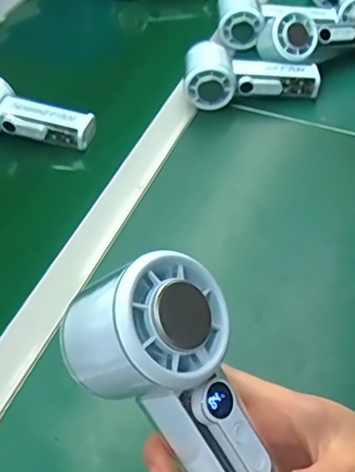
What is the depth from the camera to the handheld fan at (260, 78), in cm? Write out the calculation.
Edges: (184, 78), (320, 78)
Actual size across the view ~ 15.6 cm
Apparent size = 320 - 184 = 136 px
Focal length ~ 570 px
Depth = focal length * actual size / apparent size = 570 * 15.6 / 136 = 65.4 cm
